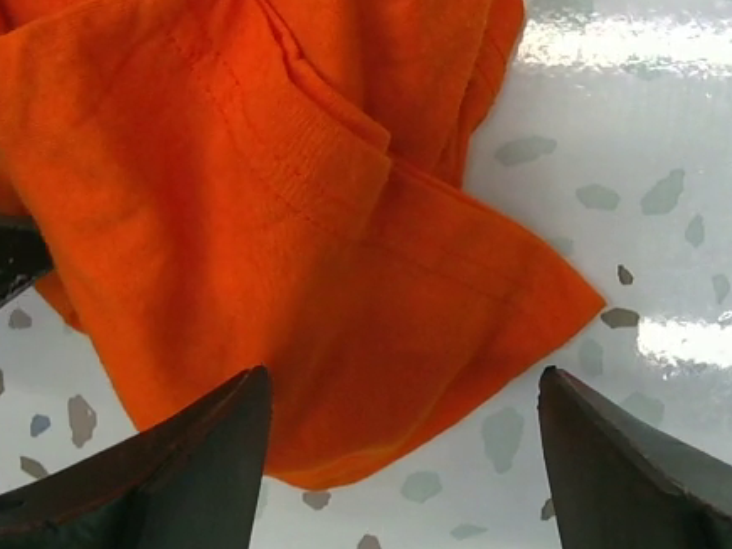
### Find the real distance, not the image one, between point <0, 403> and the orange t-shirt at <278, 229>. Give it in m. Round it. Number only.
0.17

### what is distance between point <413, 233> and point <44, 250>
Give it in m. Round it. Number only.
0.09

### What distance is point <73, 290> from the camera at (m)? Round it. Number only.
0.15

### Under 0.08 m from the camera, the orange t-shirt at <278, 229>?
No

### Say whether point <588, 469> sits closer to the lens than point <598, 312> does.
Yes

### which one closer to camera, point <413, 233> or point <246, 243>?
point <246, 243>

